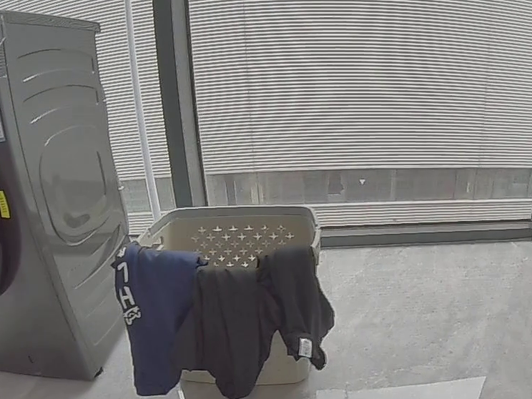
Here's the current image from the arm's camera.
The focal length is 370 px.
Q1. Vertical direction only, in the image: which way is the black garment @ (229, 327) from the cream laundry basket @ (229, 236), up or down?
A1. Down

Q2. Considering the gripper fingers open to 0.4 metres, is the black garment @ (229, 327) too wide to fit between them?
A2. No

Q3. The location of the blue garment @ (152, 282): how do I move the cream laundry basket @ (229, 236) there, using the camera's left/right, up/down and forward/back? No need to be exact.
A3. Left by 0.09 metres, down by 0.09 metres and back by 0.26 metres

